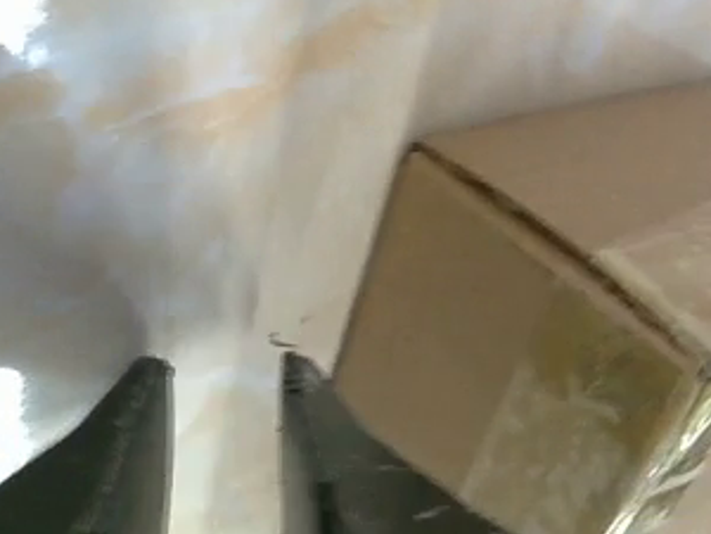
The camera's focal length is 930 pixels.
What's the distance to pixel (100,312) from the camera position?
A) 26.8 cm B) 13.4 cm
B)
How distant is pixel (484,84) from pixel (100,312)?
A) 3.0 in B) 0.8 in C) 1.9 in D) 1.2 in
A)
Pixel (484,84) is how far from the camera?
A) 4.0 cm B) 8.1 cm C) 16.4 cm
C)
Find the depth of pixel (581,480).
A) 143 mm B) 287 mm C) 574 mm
A)
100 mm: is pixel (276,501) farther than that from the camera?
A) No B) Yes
B)
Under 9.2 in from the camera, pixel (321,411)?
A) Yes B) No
A)
